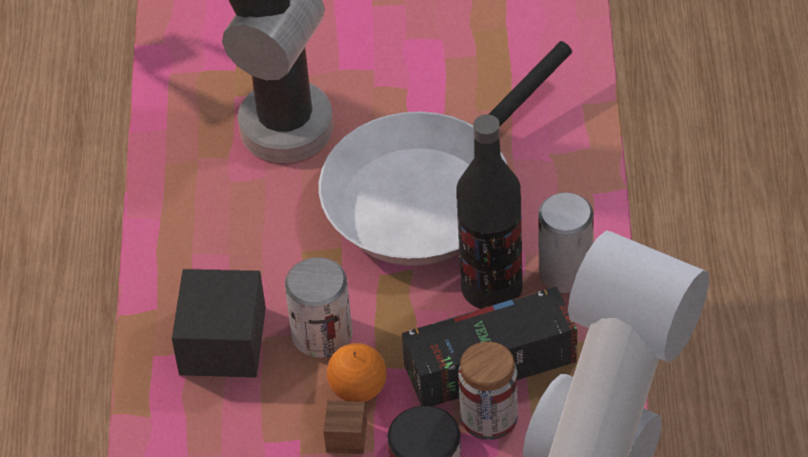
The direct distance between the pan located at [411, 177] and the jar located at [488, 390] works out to 1.4 ft.
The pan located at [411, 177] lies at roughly 10.7 ft from the camera.
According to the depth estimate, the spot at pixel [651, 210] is 13.5 ft from the camera.
